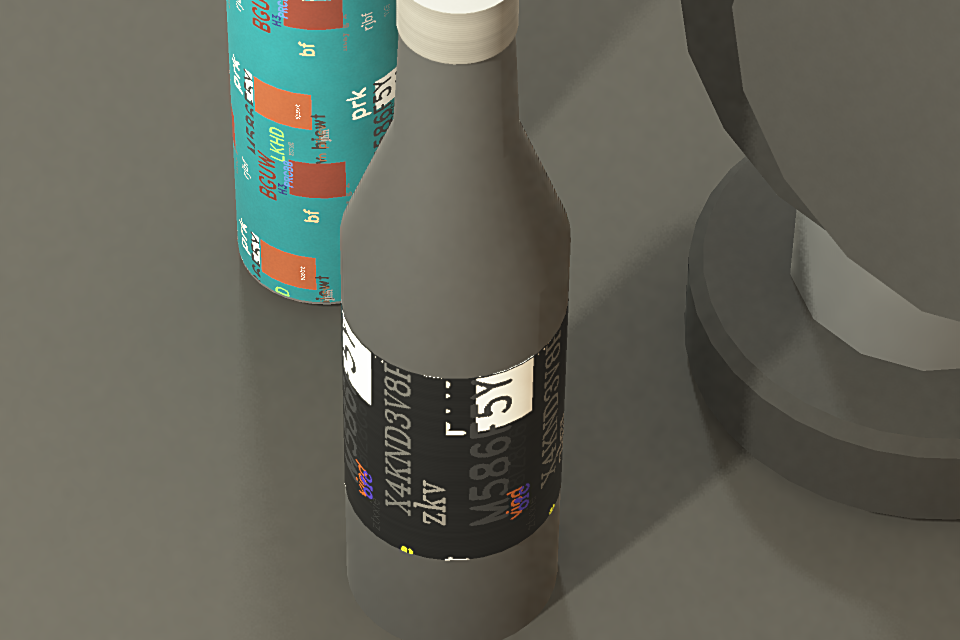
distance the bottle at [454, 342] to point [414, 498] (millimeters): 66
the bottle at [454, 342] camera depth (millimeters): 1048
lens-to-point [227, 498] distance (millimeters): 1179
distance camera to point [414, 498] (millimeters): 1097
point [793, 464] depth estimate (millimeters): 1174
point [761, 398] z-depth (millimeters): 1166
